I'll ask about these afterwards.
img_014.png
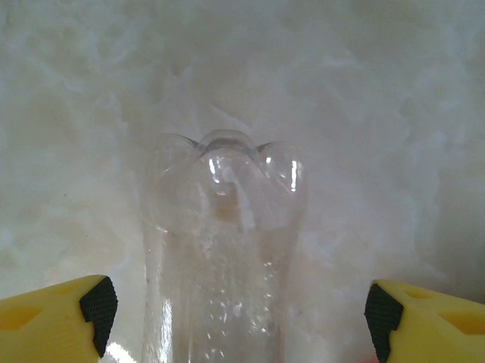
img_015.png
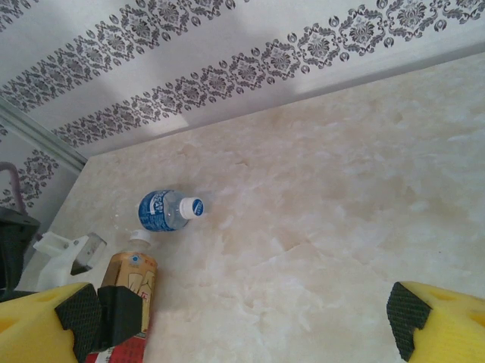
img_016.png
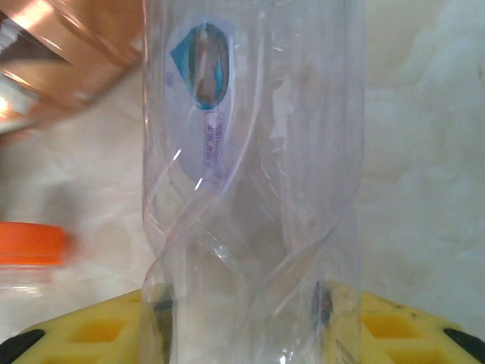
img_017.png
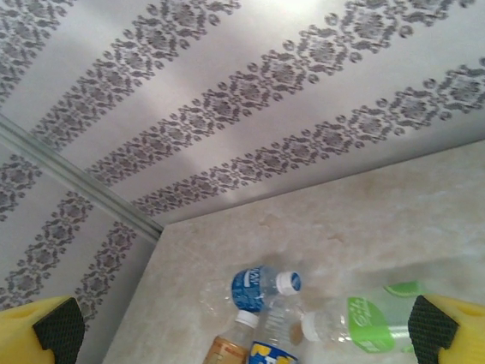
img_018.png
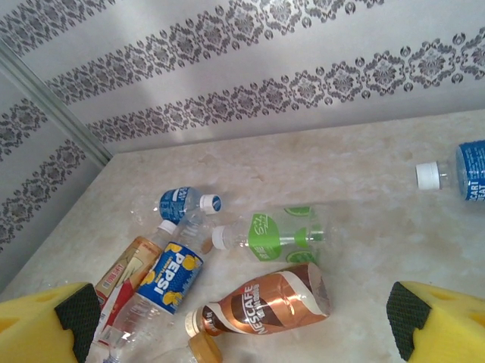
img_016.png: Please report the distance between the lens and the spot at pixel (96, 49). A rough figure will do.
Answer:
~4 inches
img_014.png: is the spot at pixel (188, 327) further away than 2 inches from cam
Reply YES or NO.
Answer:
YES
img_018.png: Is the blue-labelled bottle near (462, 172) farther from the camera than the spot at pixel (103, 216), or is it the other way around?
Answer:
the spot at pixel (103, 216)
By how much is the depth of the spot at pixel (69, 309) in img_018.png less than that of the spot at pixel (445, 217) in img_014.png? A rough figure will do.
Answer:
3 inches
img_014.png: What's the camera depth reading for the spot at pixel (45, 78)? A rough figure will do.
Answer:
~6 inches
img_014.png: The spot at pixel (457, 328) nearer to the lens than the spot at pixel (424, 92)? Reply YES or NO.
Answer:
YES
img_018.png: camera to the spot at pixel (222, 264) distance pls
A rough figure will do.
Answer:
~16 inches
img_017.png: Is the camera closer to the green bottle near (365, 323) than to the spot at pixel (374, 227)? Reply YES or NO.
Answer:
YES
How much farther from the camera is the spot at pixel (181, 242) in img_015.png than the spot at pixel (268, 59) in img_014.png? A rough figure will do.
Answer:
12 inches
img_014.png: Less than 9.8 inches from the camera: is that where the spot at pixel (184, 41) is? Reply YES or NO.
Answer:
YES
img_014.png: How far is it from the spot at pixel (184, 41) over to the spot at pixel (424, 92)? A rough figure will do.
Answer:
~5 inches
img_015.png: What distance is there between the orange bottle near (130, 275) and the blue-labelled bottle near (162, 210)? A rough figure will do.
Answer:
~4 inches
